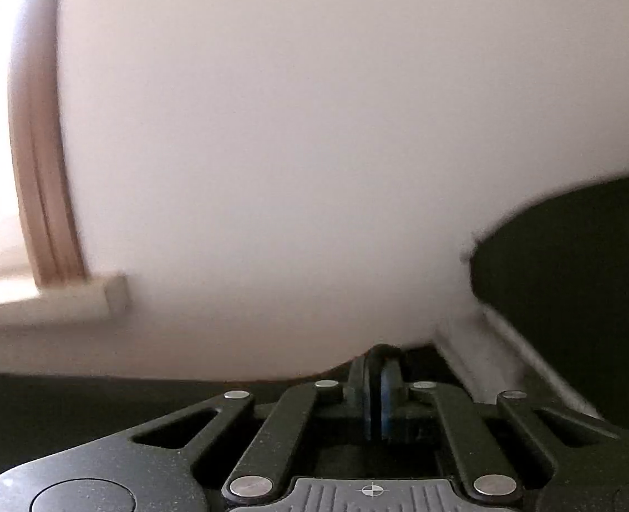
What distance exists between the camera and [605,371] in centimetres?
15.8

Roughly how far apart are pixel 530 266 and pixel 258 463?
25.4cm

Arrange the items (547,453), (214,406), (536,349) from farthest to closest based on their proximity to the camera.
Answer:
(536,349) → (214,406) → (547,453)

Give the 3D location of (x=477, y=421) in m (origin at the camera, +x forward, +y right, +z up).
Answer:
(0.071, 0.031, -0.032)

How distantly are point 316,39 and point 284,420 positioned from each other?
31.3 cm

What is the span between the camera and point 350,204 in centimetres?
34.1

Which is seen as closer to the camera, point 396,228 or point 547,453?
point 547,453

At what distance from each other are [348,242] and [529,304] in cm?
15.9

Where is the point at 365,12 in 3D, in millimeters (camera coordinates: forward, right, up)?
(303, 36, 204)

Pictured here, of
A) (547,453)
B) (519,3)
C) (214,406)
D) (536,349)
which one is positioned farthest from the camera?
(519,3)

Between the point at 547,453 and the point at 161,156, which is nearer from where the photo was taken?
the point at 547,453

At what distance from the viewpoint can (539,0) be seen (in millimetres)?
291

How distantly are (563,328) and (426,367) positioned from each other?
0.410ft

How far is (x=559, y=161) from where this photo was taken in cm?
32.6

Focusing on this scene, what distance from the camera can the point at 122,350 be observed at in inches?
14.82

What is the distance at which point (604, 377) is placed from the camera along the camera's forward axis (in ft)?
0.514

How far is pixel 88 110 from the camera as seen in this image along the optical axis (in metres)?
0.321

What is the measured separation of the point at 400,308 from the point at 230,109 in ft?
0.743

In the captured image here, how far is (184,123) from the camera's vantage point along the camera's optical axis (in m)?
0.326

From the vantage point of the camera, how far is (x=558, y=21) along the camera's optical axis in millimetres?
295

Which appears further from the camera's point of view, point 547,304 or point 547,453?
point 547,304

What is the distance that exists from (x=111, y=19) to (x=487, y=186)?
0.377 meters

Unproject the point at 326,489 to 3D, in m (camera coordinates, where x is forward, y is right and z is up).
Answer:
(0.057, 0.001, -0.036)
